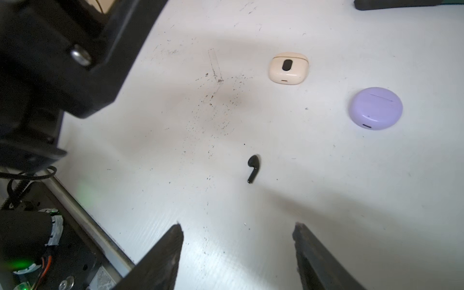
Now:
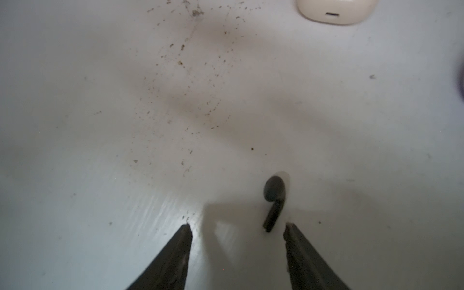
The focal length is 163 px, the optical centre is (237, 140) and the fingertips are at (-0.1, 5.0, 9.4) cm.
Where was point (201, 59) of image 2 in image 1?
[221, 102]
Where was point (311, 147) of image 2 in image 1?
[274, 142]
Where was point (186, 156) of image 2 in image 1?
[211, 149]
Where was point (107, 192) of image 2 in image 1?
[169, 167]
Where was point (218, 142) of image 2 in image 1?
[227, 141]
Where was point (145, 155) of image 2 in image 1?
[189, 148]
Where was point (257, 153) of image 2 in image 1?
[247, 146]
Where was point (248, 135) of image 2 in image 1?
[243, 138]
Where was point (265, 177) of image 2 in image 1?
[249, 156]
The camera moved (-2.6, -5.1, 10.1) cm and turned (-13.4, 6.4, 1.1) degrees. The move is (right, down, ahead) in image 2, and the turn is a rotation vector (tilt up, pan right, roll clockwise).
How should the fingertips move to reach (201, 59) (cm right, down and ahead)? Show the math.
Match in image 1: (221, 102)
Lens distortion: small
Without the rotation = (221, 102) rotated by (13.4, -6.4, -1.1) degrees = (199, 58)
Parallax in x = 199 - 201 = -2 px, too small to triangulate
Estimated depth ≈ 13.1 cm
Right of the camera ≈ -2.9 cm
Down from the camera ≈ -6.1 cm
Offset = (right, down, depth) - fingertips = (-2.9, -6.1, 13.1) - (-0.1, 5.0, 9.4) = (-2.8, -11.1, 3.7) cm
Between the fingers? no
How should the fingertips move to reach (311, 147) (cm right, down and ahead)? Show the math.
Match in image 1: (274, 142)
Lens distortion: small
Without the rotation = (274, 142) rotated by (13.4, -6.4, -1.1) degrees = (256, 103)
Parallax in x = 256 - 311 = -55 px
Pixels from centre = 256 - 237 = 19 px
Depth = (focal length × move right - pixels from centre × move ahead) / parallax = (163 × (-2.6) - 19 × 10.1) / (-55) = (-423.8 - 191.9) / (-55) = -615.7 / (-55) = 11.2 cm
Right of the camera = (x - centre x) × depth / focal length = (311 - 237) × 11.2 / 163 = 5.1 cm
Down from the camera = (y - centre y) × depth / focal length = (147 - 140) × 11.2 / 163 = 0.5 cm
Offset = (right, down, depth) - fingertips = (5.1, 0.5, 11.2) - (-0.1, 5.0, 9.4) = (5.2, -4.5, 1.8) cm
Between the fingers? no
